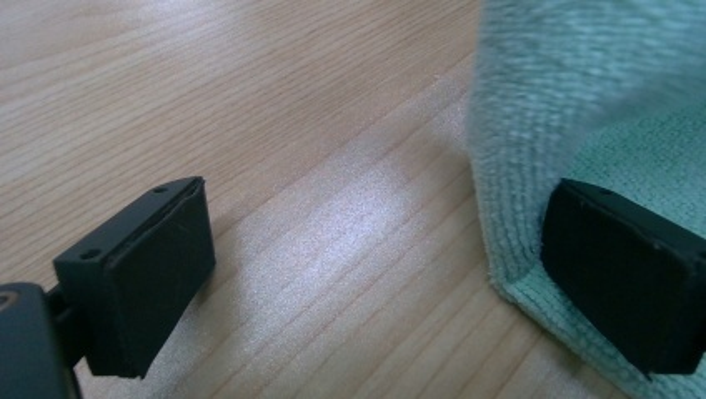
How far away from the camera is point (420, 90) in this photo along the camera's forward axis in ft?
0.406

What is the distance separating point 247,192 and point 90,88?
68 mm

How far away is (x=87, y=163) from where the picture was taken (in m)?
0.109

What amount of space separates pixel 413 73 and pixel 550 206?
68 mm

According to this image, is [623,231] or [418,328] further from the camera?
[418,328]

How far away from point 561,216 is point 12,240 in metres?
0.141

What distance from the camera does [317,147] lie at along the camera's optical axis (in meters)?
0.113

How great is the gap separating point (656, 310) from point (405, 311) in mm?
51

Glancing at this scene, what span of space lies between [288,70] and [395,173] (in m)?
0.053

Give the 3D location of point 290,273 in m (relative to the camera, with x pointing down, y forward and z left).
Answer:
(0.020, 0.097, 0.017)

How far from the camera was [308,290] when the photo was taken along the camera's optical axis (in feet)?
0.313

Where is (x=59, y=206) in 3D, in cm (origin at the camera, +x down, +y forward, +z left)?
(0.2, 10.3, 8.4)

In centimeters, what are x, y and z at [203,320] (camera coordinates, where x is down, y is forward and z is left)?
(3.1, 9.1, 3.8)

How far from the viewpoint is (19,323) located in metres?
0.052

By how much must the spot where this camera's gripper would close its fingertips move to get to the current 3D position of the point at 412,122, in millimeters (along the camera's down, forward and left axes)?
(-27, 7, -9)

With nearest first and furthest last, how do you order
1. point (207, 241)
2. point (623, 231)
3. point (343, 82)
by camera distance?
point (623, 231), point (207, 241), point (343, 82)

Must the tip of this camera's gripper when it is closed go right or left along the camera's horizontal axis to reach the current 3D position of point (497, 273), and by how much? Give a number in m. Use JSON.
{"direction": "right", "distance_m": 0.026}

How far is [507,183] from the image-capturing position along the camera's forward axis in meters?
0.080

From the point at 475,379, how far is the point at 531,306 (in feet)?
0.074

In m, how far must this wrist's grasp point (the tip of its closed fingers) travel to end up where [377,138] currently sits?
0.022

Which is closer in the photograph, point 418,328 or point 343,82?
point 418,328

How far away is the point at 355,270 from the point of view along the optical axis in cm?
9.8

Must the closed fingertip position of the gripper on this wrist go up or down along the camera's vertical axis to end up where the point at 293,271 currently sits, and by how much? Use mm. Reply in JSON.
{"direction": "down", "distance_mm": 17}

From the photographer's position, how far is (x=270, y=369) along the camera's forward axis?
3.43 inches

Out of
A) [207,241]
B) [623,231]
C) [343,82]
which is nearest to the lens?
[623,231]

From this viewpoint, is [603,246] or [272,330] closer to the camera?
[603,246]

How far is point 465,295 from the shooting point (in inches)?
3.78
